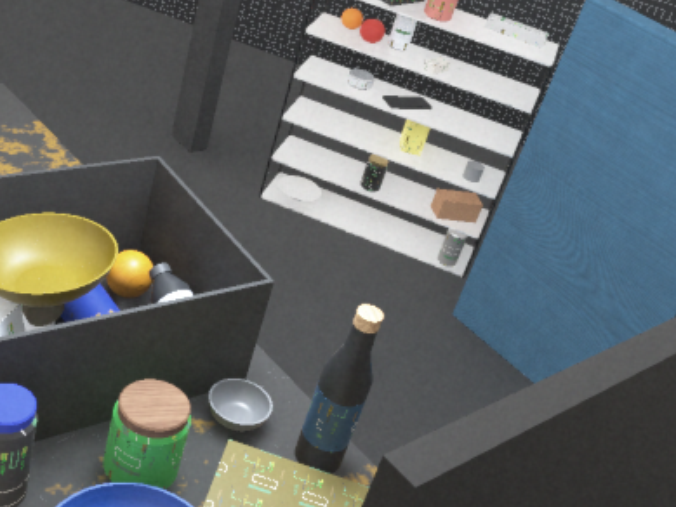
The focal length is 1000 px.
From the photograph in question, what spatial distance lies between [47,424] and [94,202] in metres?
0.36

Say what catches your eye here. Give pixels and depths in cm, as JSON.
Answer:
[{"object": "bowl", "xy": [42, 257], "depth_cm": 121.7}, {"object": "bottle", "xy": [339, 396], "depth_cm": 115.7}]

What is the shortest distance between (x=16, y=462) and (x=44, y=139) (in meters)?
0.81

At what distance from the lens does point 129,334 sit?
112.9 centimetres

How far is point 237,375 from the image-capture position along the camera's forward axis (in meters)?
1.30

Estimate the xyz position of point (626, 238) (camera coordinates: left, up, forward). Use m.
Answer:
(-0.736, 0.038, 2.625)

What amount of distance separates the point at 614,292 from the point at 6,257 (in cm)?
186.9

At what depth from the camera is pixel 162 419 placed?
1.08 metres

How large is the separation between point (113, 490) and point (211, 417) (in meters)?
0.21

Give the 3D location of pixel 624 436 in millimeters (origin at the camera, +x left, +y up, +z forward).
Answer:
(-164, -105, 592)

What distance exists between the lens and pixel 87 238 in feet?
4.01

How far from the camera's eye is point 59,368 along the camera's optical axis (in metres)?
1.09

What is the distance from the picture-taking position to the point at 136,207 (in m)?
1.43

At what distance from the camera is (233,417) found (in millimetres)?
1258

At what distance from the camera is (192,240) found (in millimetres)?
1358
